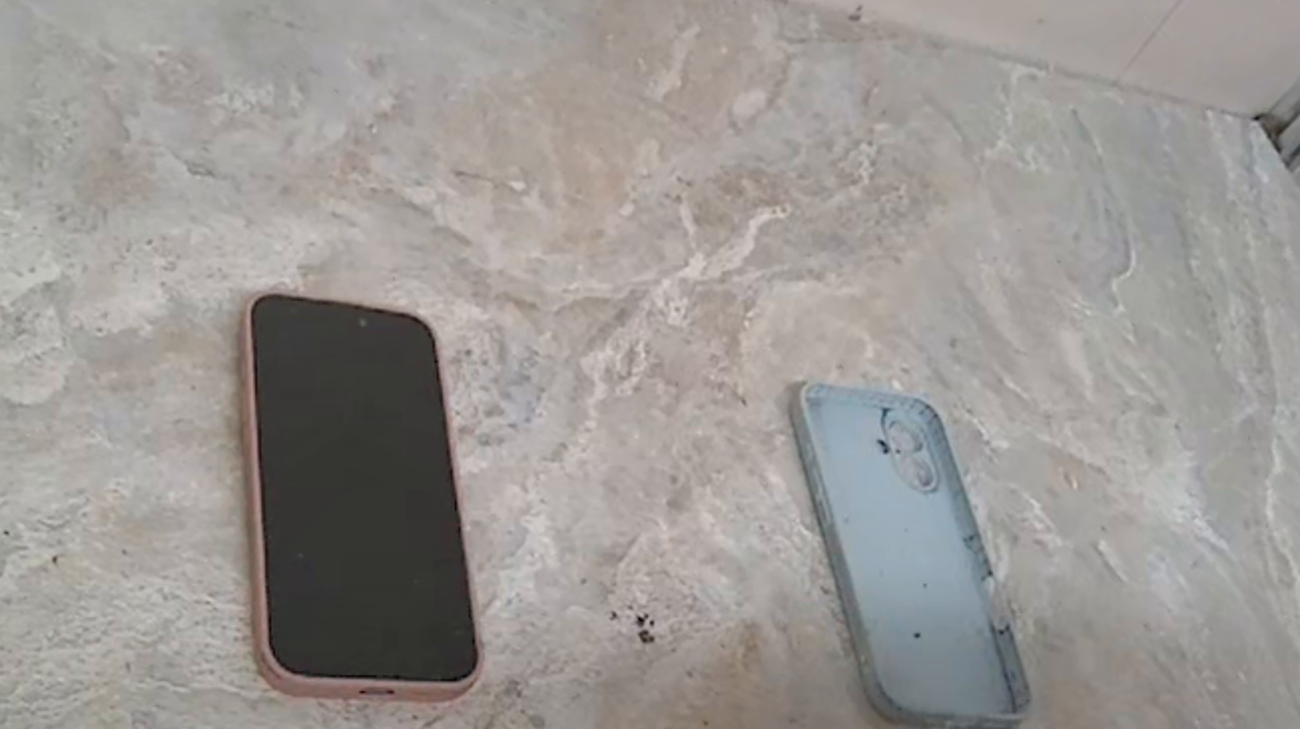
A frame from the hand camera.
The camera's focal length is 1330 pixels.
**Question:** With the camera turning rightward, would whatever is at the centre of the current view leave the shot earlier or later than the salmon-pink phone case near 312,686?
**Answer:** later

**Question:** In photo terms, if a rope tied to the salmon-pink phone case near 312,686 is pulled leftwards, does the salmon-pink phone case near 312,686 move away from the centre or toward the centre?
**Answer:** away from the centre

